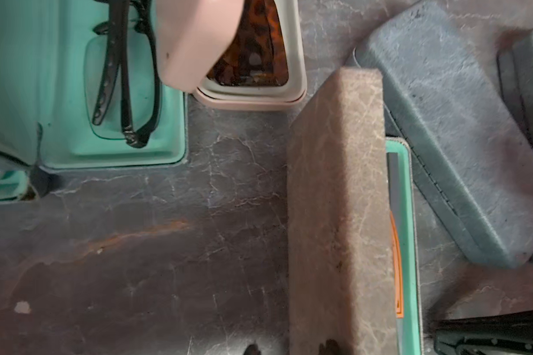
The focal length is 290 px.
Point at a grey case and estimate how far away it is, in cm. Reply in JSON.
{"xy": [481, 180], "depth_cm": 17.8}
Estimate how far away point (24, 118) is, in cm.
12.3
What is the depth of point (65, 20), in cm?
14.7
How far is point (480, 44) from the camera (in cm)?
23.5
